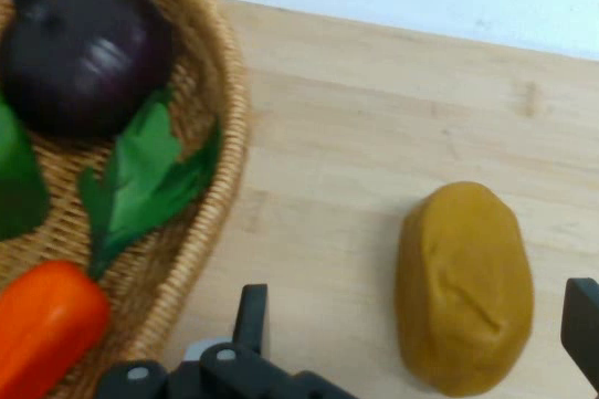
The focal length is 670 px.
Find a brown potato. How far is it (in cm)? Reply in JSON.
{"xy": [464, 287], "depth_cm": 27.6}
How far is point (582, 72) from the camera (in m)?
0.397
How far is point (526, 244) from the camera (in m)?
0.342
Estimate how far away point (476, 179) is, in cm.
35.9
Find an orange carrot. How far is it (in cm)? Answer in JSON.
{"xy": [21, 348], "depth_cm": 26.8}
